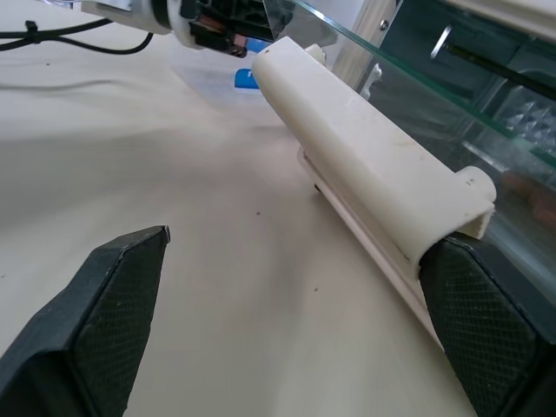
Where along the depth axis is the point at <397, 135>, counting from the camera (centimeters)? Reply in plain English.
Relative to the camera, the point at <397, 135> sits at a depth of 9.7 cm.
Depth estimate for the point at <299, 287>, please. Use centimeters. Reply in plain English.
Seen from the camera, the point at <299, 287> lies at a depth of 22.7 cm.
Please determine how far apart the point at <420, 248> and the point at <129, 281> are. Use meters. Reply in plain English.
The distance of the point at <420, 248> from the point at <129, 281> is about 0.068 m.
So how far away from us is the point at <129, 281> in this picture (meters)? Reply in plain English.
The point at <129, 281> lies at roughly 0.074 m from the camera.
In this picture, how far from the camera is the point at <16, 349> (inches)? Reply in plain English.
The depth of the point at <16, 349> is 2.2 in.
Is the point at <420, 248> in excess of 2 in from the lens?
yep
